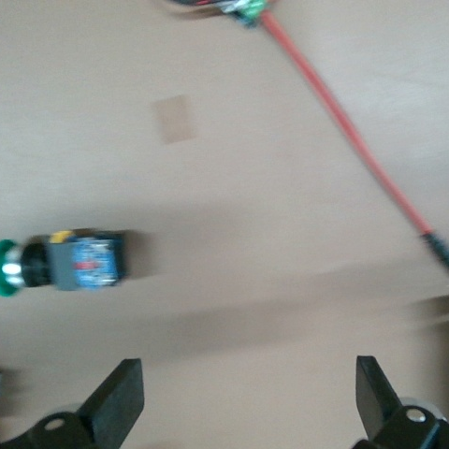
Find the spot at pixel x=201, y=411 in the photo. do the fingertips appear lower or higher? higher
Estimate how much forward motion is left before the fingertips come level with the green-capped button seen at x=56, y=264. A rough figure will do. ~7 centimetres
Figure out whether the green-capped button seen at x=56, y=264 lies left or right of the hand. left
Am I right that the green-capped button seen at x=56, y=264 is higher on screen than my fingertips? yes
